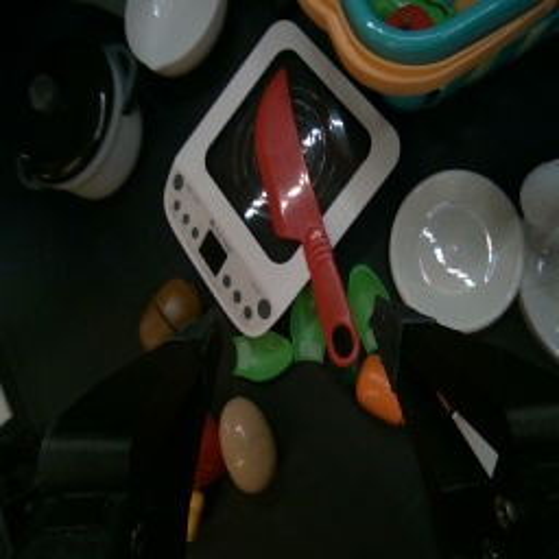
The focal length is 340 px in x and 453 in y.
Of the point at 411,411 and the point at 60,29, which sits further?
the point at 60,29

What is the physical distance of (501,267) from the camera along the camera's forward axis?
0.855 ft

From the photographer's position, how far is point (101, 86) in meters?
0.305

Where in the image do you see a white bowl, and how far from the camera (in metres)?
(455,241), 0.273 metres

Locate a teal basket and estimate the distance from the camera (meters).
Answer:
(426, 44), 0.180 meters

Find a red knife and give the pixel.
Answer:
[330, 295]

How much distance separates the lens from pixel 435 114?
29.7cm

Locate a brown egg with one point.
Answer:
(247, 448)

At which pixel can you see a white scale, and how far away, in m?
(215,245), 0.301 m

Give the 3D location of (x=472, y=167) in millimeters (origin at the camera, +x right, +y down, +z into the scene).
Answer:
(160, -71, 282)

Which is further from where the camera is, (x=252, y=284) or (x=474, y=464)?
(x=252, y=284)

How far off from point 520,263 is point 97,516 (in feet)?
0.959

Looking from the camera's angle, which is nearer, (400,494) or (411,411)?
(411,411)

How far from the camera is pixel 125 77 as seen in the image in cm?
32.0

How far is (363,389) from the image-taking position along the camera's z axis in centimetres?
26.1

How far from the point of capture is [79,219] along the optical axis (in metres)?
0.378

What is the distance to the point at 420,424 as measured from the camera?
0.112 m

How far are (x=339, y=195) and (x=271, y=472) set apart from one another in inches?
6.85

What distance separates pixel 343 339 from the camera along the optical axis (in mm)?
262

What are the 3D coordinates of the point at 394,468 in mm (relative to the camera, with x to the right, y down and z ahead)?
(90, 111, 267)

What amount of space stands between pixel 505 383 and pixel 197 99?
35.3 cm

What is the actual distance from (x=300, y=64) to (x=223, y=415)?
23.5cm
